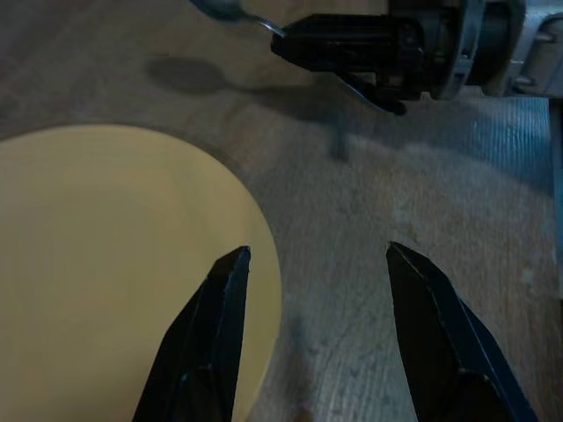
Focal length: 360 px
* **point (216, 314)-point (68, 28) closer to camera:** point (216, 314)
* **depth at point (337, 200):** 0.229 meters
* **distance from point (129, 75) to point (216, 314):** 0.242 meters
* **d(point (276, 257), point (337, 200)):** 0.061 meters
